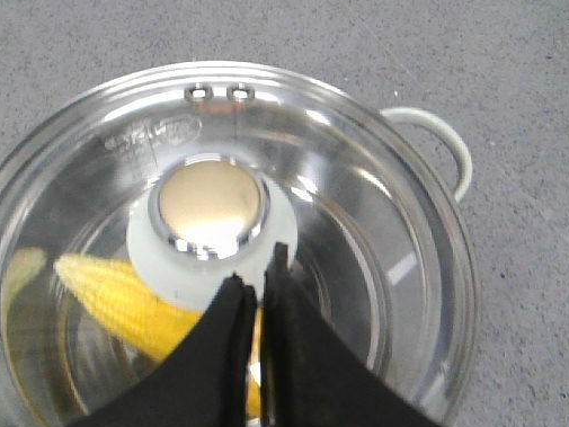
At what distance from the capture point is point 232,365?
0.291 ft

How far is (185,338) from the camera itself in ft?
0.303

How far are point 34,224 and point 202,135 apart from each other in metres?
0.102

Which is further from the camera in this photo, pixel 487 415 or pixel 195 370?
pixel 487 415

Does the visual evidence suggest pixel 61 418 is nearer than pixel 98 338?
Yes

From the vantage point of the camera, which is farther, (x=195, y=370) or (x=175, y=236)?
(x=175, y=236)

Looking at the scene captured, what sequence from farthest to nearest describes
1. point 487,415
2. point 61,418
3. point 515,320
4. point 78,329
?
1. point 515,320
2. point 487,415
3. point 78,329
4. point 61,418

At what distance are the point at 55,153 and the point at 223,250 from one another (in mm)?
136

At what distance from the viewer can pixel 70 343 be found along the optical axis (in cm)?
29.3

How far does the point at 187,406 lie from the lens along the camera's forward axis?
6.9 cm

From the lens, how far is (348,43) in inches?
19.97

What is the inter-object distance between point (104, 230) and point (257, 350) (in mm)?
226

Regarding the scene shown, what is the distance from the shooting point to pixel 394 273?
294 millimetres

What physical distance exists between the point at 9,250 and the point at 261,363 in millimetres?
190

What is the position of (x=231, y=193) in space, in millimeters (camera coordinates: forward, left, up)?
(205, 20, 8)

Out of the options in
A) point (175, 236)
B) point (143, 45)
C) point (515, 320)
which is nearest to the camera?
point (175, 236)

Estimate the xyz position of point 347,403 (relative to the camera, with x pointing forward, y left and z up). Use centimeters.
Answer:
(7.3, -0.8, -2.4)

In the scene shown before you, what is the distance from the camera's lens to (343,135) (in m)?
0.304

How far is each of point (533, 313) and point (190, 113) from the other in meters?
0.277

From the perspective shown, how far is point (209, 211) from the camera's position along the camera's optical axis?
201 mm

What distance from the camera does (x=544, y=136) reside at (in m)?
0.471

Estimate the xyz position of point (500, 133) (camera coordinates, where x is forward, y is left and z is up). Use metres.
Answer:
(0.471, -0.182, 0.068)

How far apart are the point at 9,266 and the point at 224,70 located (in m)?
0.148
